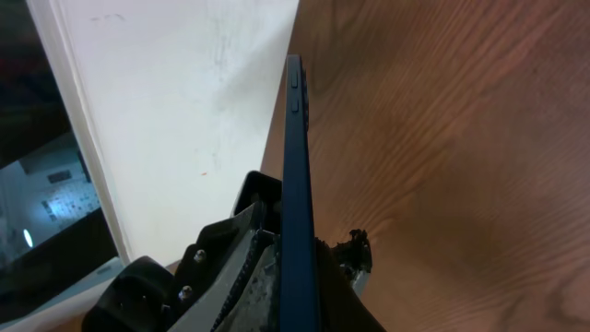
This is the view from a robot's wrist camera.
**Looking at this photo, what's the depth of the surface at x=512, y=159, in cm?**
around 34.7 centimetres

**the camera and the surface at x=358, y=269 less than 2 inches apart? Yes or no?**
no

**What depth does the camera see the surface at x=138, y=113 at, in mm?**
around 465 millimetres

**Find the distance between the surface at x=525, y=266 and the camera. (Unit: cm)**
around 37.3 centimetres

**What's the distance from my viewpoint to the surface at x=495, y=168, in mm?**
around 364 millimetres

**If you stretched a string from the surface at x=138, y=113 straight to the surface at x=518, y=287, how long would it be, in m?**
around 0.593 metres

